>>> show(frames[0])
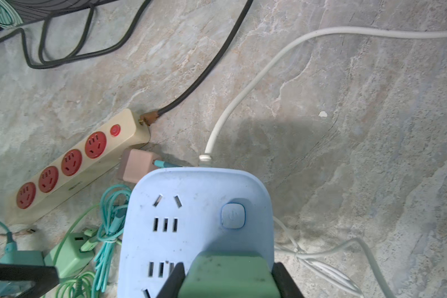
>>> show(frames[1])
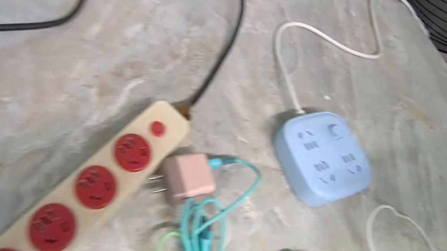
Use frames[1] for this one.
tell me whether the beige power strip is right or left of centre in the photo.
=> Left.
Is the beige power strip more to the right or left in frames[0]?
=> Left.
